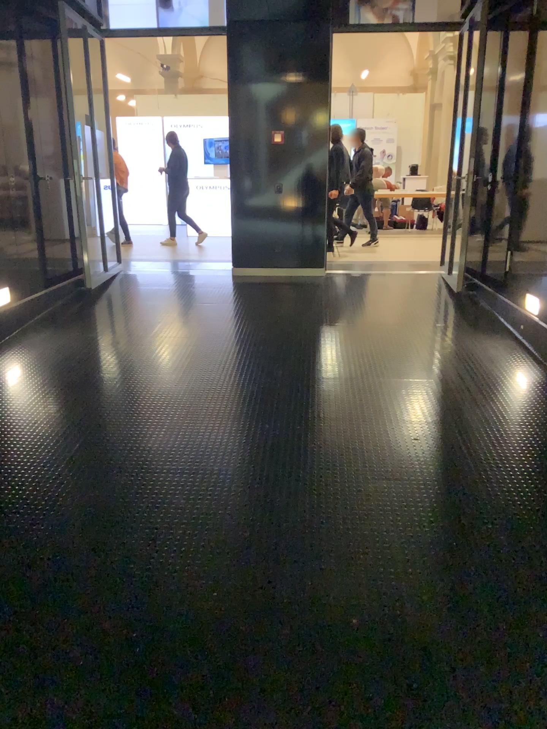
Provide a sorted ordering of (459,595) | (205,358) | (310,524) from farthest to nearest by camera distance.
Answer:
(205,358) → (310,524) → (459,595)

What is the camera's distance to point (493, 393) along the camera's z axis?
3.70m

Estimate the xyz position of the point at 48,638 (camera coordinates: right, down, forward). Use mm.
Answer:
(-722, 880, 1935)

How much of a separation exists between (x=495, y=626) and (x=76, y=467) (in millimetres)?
1956

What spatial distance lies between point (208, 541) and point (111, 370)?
2038 mm

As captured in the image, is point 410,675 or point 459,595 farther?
point 459,595

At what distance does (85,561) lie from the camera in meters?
2.29

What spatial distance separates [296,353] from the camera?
4375 mm

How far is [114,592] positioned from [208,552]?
38 cm

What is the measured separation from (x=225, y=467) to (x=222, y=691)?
4.18ft

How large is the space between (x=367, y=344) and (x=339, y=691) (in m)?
3.04

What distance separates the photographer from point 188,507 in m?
2.62

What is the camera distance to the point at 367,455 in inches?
119

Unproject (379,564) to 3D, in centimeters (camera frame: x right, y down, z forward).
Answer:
(39, 75, 226)

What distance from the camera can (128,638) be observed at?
6.33 ft

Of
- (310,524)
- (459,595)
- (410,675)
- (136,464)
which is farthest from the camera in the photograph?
(136,464)

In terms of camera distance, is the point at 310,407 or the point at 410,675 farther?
the point at 310,407

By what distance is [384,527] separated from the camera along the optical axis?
8.13 ft

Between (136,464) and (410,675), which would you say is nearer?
(410,675)

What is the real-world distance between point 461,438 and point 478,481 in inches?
16.8

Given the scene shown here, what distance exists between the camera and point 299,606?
2061 mm

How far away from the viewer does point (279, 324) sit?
4984mm

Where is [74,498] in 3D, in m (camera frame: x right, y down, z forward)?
(-0.88, 0.60, 2.67)
